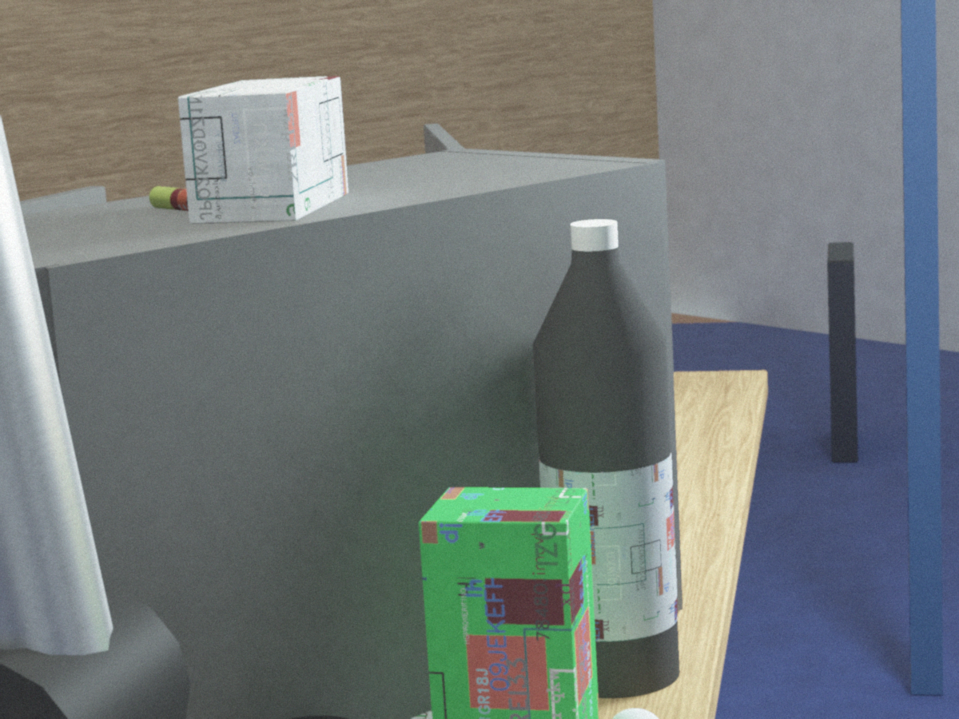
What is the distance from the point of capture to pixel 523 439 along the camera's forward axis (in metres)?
1.316

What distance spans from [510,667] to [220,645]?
0.181m

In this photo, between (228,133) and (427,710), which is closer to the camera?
(228,133)

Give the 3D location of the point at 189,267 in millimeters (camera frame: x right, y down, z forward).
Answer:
(-167, -53, 1121)

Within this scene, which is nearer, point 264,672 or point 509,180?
point 264,672

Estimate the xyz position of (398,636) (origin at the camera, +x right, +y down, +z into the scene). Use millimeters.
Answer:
(-52, 179, 1261)

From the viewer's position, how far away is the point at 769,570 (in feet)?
11.357

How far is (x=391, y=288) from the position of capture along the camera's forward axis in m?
1.223

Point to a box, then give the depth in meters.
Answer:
(263, 149), 1.180 meters

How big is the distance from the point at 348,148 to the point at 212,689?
3.916 meters

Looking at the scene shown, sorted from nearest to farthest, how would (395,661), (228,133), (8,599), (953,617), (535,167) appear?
1. (8,599)
2. (228,133)
3. (395,661)
4. (535,167)
5. (953,617)

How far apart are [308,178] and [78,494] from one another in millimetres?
331

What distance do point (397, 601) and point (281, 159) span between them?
296 millimetres

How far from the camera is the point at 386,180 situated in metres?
1.367

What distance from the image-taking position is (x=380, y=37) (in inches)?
198.24

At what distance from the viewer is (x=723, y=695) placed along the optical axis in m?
2.908

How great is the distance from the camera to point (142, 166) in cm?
461.3

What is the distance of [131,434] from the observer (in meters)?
1.107
